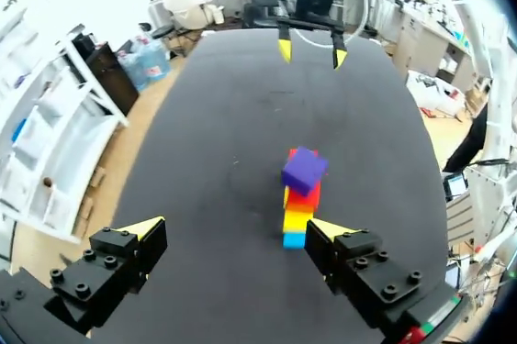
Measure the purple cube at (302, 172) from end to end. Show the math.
Physical size ~ 3.6 cm
Edge pixels: (293, 189), (314, 153)
Size in the image = sqrt((314 - 293)**2 + (189 - 153)**2) = 42 px
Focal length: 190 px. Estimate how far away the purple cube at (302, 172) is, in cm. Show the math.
Distance = focal length * physical size / size in the image = 190 * 3.6 / 42 = 16.3 cm
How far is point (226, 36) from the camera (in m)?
0.619
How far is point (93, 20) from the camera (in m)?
1.272
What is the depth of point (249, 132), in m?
0.371
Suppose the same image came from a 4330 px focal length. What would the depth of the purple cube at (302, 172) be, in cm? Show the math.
Distance = focal length * physical size / size in the image = 4330 * 3.6 / 42 = 371.1 cm
